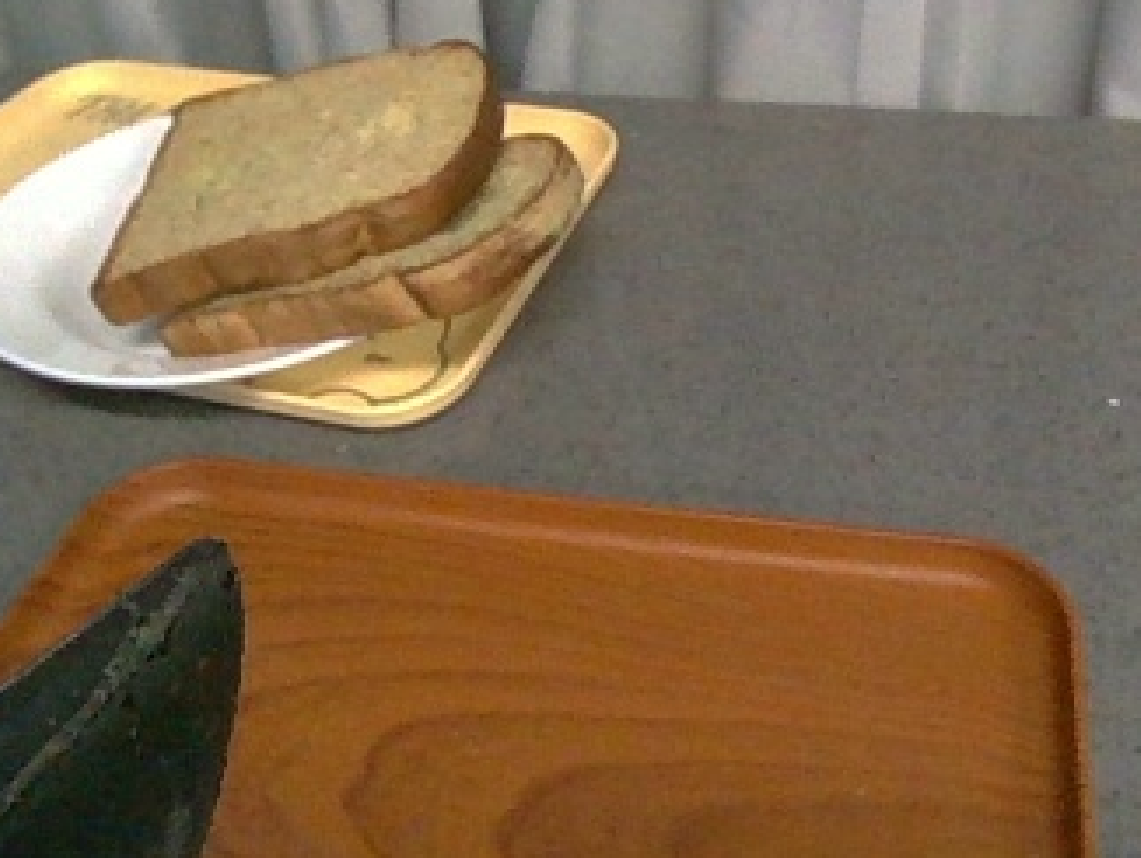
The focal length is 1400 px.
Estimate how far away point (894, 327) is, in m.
0.539
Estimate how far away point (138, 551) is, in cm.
44.5
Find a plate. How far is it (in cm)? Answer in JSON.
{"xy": [22, 271], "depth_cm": 54.9}
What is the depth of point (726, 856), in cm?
34.8
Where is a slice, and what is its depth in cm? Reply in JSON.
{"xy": [295, 176], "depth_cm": 48.8}
